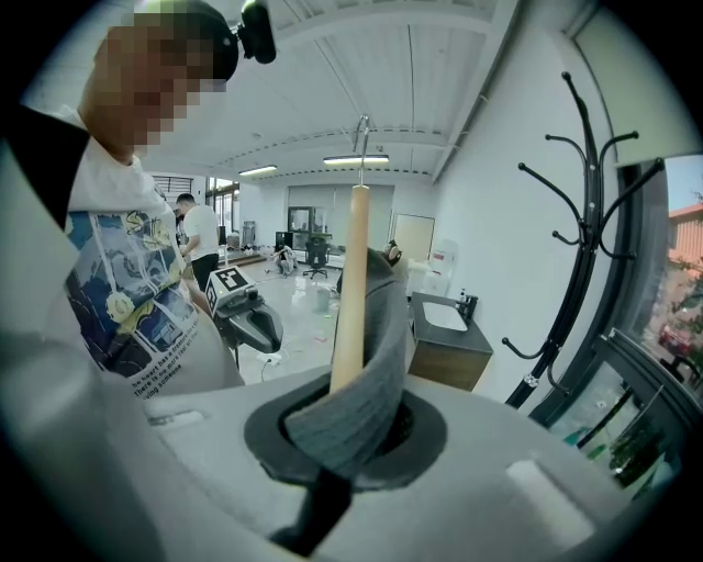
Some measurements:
Prompt: In three-dimensional space, how far apart are the spot at pixel (408,253) and the spot at pixel (260,344)? Report lengths in feet. A rough figure will do. Number only.
Response: 12

Prompt: distance the spot at pixel (285,235) and the spot at pixel (470,361)
Report lengths in feet. A rough figure will do. Number only.
Response: 17

Prompt: Where along the depth axis is the spot at pixel (477,283), counting from the camera? Report lengths in feet. A rough figure will do. Number only.
Response: 4

Prompt: Say the depth of the spot at pixel (285,235). Report lengths in feet. A rough figure will do. Number only.
Response: 15

Prompt: What's the depth to the spot at pixel (272,242)? Report lengths in feet. A rough figure will do. Number only.
Response: 17

Prompt: camera to the spot at pixel (408,253) distance pls
Report lengths in feet. A rough figure will do. Number only.
Response: 12

Prompt: If I drew a straight line from the spot at pixel (477,283) to the spot at pixel (272,242), how long would it be? Report lengths in feet. A rough figure will do. Number only.
Response: 18

